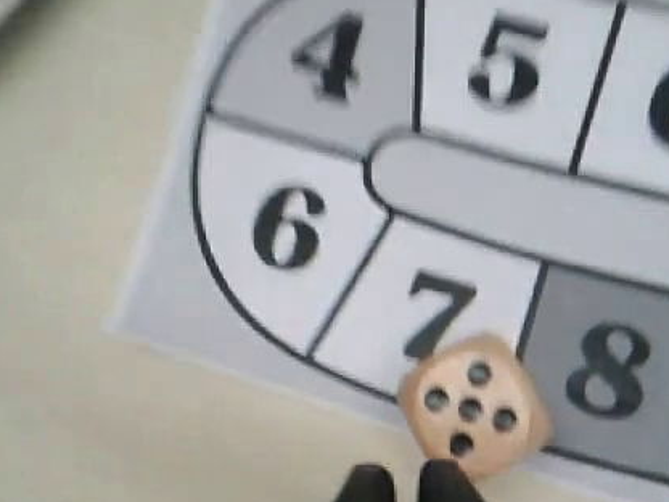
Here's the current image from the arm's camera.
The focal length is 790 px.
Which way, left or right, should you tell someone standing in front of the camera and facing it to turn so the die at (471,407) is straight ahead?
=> left
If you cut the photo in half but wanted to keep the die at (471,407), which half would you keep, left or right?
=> right
